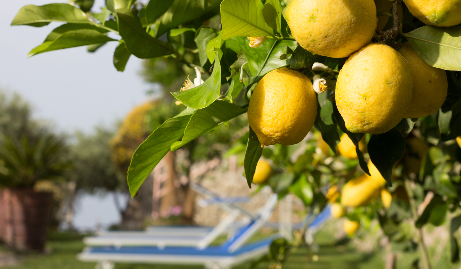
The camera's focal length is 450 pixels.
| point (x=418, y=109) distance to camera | 34.1 centimeters |
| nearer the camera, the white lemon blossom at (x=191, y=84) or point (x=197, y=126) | point (x=197, y=126) |
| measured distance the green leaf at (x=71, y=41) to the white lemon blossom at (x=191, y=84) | 12.4 centimeters |
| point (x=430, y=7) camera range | 31.9 centimeters |
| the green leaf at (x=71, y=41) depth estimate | 43.4 centimeters |
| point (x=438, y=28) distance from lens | 33.4 centimeters |
